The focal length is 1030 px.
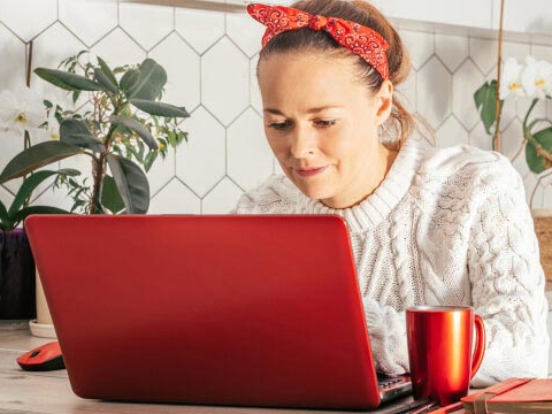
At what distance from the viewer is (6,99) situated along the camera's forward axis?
1.89 metres

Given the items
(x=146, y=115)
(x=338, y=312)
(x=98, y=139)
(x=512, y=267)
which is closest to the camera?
(x=338, y=312)

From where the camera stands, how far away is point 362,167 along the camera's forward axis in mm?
1578

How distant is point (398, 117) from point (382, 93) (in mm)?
199

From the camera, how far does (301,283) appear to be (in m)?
0.95

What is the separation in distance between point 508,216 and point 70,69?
0.94 m

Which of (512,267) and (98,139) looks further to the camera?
(98,139)

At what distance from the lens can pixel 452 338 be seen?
103 cm

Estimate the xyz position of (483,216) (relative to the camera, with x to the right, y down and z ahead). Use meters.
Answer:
(0.30, 0.01, 1.49)

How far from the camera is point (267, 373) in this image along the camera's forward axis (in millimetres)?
1013

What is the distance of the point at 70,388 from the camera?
1.21 m

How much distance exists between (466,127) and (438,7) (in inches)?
16.2

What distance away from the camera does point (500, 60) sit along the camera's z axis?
261 centimetres

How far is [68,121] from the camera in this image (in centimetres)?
178

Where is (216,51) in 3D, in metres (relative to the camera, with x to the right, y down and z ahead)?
(-0.13, -0.35, 2.33)

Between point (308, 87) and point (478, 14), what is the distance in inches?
52.1

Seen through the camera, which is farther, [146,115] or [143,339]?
[146,115]

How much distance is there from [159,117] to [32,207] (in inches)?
14.6

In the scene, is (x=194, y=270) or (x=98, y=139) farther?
(x=98, y=139)

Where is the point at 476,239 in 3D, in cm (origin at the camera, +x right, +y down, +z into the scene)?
(29, 5, 149)

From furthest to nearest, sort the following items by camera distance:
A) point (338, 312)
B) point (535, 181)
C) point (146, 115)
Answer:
point (535, 181)
point (146, 115)
point (338, 312)

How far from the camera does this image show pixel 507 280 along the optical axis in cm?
139

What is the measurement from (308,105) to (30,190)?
0.69 meters
